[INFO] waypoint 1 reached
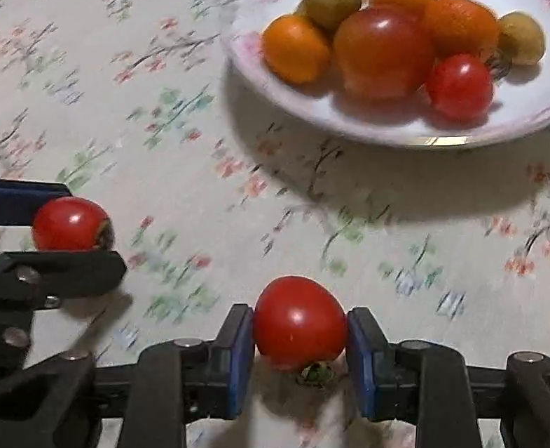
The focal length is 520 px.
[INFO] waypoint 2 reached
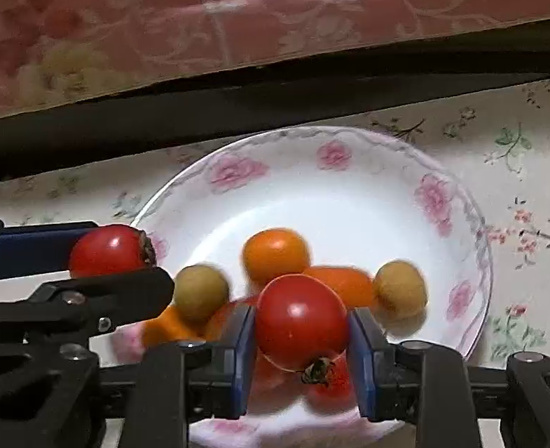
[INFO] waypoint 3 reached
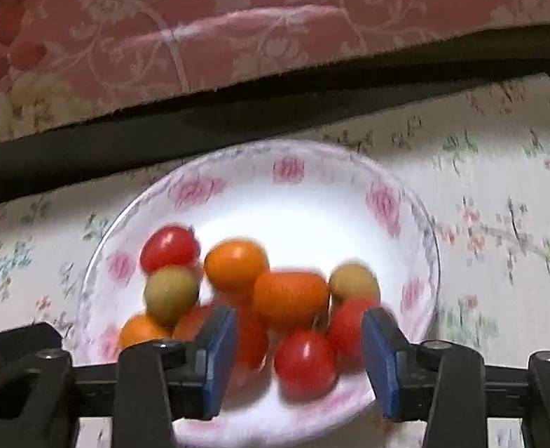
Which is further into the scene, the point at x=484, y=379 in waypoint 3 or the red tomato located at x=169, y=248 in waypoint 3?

The red tomato located at x=169, y=248 in waypoint 3.

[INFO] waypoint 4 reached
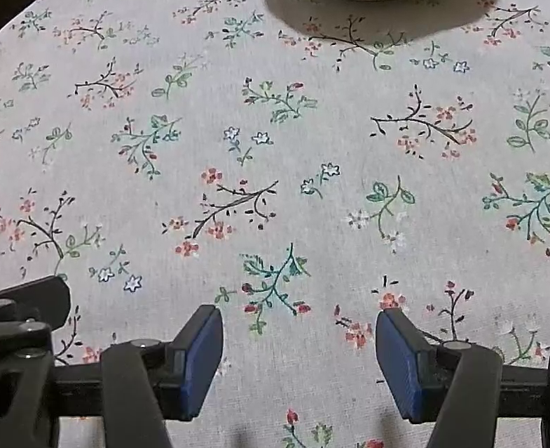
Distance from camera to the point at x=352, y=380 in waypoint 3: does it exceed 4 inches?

Yes.

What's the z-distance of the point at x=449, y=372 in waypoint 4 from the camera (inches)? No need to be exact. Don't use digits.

Four inches.

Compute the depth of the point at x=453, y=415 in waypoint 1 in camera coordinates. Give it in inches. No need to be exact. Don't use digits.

Three inches.

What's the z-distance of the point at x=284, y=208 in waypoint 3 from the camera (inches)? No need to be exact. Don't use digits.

Twelve inches.

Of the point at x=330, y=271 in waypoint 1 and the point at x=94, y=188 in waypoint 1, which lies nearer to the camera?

The point at x=330, y=271 in waypoint 1.

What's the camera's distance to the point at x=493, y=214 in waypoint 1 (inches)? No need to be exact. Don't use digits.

Eight inches.

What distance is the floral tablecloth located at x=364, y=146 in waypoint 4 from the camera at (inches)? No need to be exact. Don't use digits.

Ten inches.

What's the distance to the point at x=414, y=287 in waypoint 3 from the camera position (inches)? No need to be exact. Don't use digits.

Nine inches.

